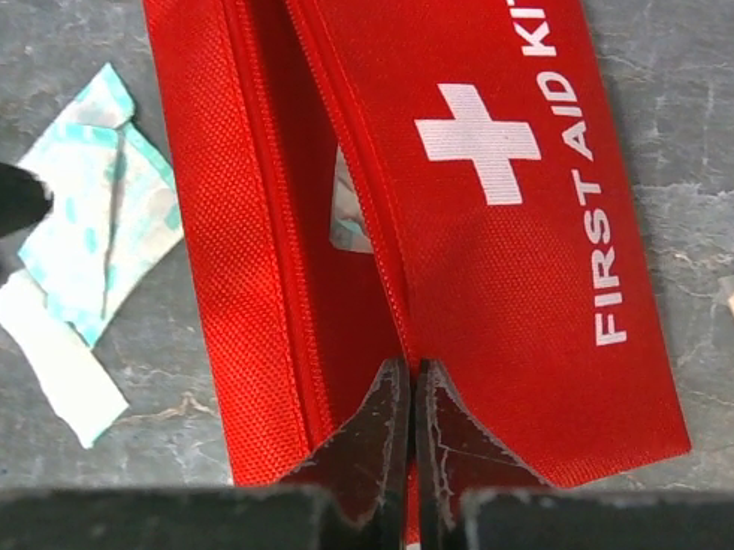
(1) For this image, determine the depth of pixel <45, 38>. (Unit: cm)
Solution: 32.0 centimetres
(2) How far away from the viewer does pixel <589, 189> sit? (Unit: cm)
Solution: 17.5 centimetres
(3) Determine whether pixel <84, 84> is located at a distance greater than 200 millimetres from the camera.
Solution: Yes
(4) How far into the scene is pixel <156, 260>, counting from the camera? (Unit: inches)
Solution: 11.2 inches
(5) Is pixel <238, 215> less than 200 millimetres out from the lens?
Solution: Yes
